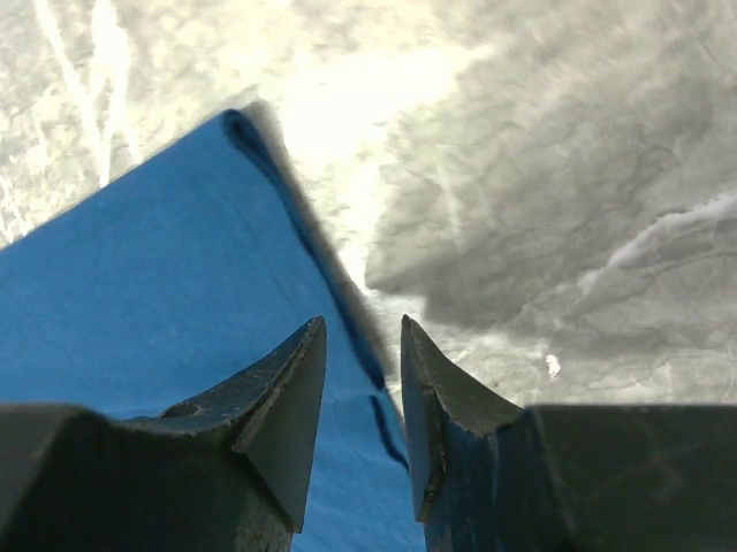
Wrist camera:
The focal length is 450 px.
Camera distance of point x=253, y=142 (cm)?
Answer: about 15.0 cm
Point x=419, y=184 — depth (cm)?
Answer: about 13.5 cm
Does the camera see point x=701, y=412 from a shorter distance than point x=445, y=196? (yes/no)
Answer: yes
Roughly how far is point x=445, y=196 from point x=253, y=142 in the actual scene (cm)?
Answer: about 6.6 cm
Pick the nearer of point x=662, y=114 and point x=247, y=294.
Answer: point x=662, y=114
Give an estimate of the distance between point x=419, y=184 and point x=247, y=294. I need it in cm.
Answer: about 8.8 cm
